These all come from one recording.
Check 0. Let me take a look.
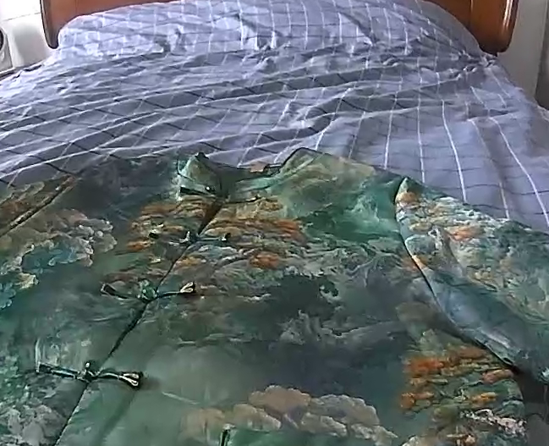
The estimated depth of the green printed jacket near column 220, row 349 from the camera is 0.333 meters.
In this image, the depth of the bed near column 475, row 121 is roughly 0.873 meters.
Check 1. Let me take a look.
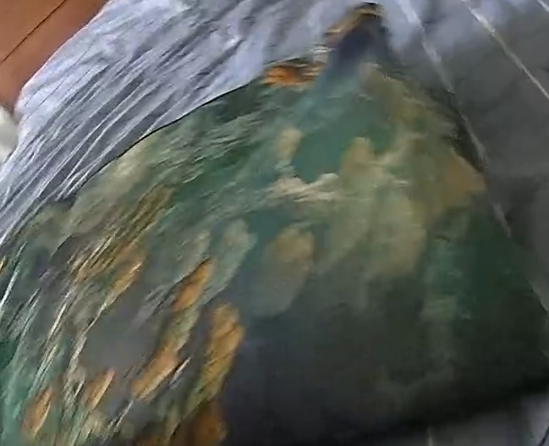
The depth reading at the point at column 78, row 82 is 1.510 meters.
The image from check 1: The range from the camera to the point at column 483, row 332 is 0.125 meters.
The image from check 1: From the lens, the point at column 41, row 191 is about 0.791 meters away.
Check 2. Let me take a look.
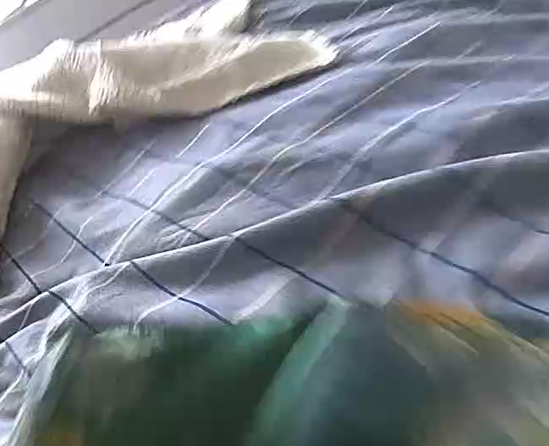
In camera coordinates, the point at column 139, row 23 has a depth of 1.841 meters.
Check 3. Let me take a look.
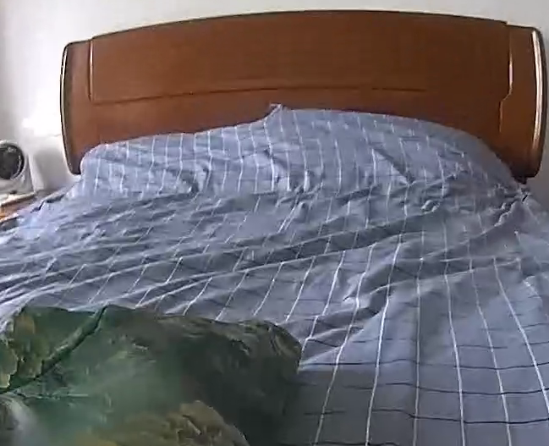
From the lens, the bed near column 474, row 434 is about 0.447 meters away.
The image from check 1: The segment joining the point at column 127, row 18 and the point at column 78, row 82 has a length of 0.246 meters.
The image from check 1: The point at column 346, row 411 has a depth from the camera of 0.134 meters.
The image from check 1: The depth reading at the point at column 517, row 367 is 0.120 meters.
